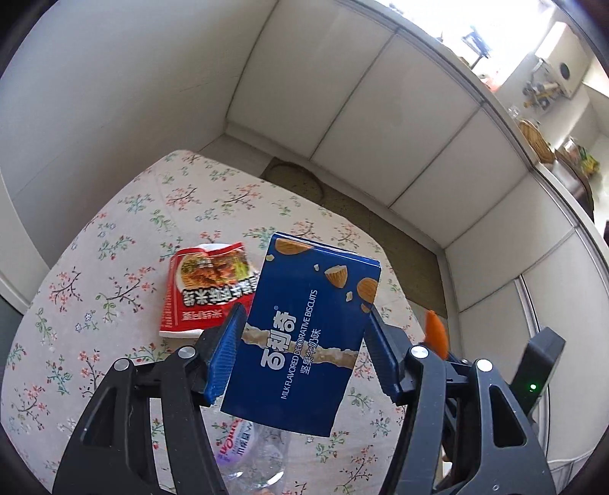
### Of the two, the blue biscuit box at (x=305, y=335) and the surface at (x=359, y=134), which one is farther back?
the surface at (x=359, y=134)

### Of the two, the surface at (x=157, y=261) and the surface at (x=357, y=251), which one is farther back?
the surface at (x=357, y=251)

### Of the two, the surface at (x=265, y=385) and the surface at (x=388, y=185), which one is farther back?
the surface at (x=388, y=185)

### Of the two, the surface at (x=477, y=190) and the surface at (x=495, y=325), which one is farther back?
the surface at (x=477, y=190)

### How far apart, point to point, are the surface at (x=388, y=185) and the blue biscuit box at (x=305, y=335) (cm)? Roughly is fine.
~92 centimeters

### Estimate the true distance between the surface at (x=359, y=134) and the surface at (x=157, y=261). Measure in cm. Roughly is fine.
~78 centimeters

